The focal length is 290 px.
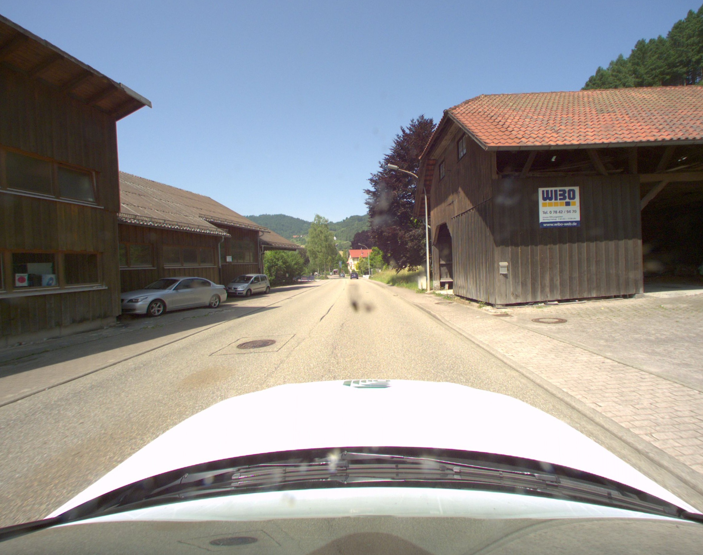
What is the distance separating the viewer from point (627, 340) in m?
5.18

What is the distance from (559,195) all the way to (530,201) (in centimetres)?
92

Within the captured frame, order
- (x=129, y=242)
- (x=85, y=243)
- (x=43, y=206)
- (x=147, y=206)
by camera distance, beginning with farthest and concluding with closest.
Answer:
(x=147, y=206)
(x=129, y=242)
(x=85, y=243)
(x=43, y=206)

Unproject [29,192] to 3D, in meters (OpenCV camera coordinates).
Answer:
(-8.02, -2.11, 7.57)

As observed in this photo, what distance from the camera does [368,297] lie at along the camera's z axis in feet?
55.4

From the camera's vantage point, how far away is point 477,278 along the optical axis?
10.6m

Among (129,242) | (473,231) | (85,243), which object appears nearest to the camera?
(85,243)

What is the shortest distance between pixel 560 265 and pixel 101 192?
47.4 ft

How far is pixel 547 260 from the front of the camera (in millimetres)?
9072

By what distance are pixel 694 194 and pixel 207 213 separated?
26.0 meters

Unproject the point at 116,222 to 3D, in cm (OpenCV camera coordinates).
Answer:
(-742, -174, 952)

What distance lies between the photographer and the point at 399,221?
29.2 m

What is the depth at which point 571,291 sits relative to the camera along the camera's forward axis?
29.8 feet

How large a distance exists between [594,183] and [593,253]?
2209 mm

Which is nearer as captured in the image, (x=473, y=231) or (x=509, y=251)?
(x=509, y=251)

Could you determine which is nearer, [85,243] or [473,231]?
[85,243]

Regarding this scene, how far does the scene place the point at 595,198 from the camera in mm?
8903

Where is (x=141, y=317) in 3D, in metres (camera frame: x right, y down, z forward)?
(-7.49, 1.42, 10.82)

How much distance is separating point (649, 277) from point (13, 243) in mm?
24640

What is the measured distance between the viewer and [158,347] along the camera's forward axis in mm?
6916

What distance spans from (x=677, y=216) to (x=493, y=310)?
16692 millimetres

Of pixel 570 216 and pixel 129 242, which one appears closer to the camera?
pixel 570 216

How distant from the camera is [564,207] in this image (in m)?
8.94
